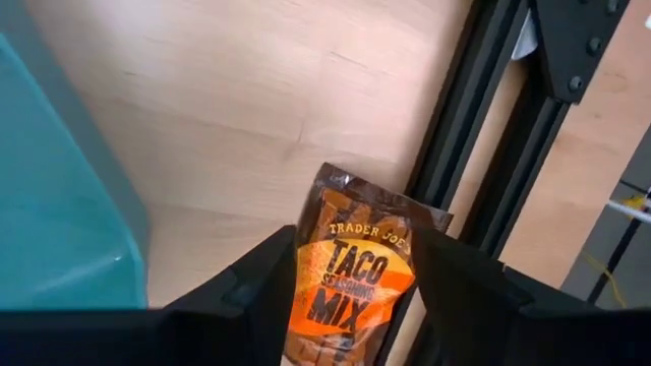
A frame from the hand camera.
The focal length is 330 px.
Estimate depth: the taco seasoning packet @ (355, 275). I need it in centimetres.
19.1
How far is the spot at pixel (538, 148) from me, looking through this camera? I need it in centimetres.
19.8
If you stretched a string from the taco seasoning packet @ (355, 275) straight to the spot at pixel (538, 148), how long would it be? I need it in centimetres.
13.4
